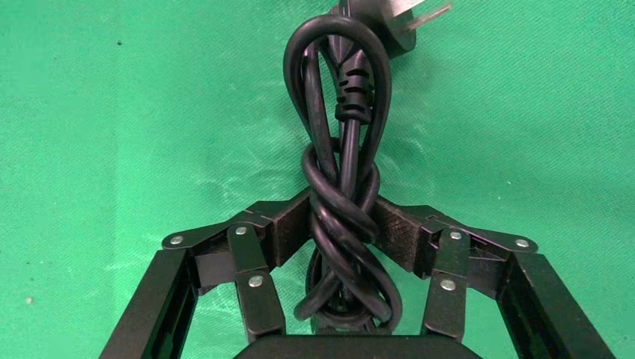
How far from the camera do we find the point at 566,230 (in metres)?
0.171

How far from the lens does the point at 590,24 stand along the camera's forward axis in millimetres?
155

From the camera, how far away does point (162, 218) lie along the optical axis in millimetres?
186

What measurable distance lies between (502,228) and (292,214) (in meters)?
0.116

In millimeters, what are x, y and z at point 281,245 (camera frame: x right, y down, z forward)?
(-15, 25, 130)

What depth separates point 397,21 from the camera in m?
0.137

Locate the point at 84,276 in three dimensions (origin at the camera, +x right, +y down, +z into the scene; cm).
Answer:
(-14.2, 5.7, 19.6)

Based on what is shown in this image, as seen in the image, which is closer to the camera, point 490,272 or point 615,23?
point 490,272

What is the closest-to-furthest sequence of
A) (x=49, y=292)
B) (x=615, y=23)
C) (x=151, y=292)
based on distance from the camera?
(x=151, y=292) → (x=615, y=23) → (x=49, y=292)

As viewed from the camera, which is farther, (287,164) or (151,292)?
(287,164)

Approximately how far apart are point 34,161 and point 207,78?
0.115 meters

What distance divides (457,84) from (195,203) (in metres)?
0.153

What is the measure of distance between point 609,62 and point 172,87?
22.0 cm

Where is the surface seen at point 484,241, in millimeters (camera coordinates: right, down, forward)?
(60, 21, 118)

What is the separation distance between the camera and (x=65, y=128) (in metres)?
0.182

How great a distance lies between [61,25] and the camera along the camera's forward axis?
17.3cm

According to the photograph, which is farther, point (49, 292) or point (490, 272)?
point (49, 292)

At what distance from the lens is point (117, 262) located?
193 mm

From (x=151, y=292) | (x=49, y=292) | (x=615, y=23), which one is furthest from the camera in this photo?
(x=49, y=292)

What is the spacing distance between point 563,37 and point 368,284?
15.1cm

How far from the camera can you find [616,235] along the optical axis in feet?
0.554

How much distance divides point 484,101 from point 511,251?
3.37 inches

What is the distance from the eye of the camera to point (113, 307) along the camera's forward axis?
198 millimetres
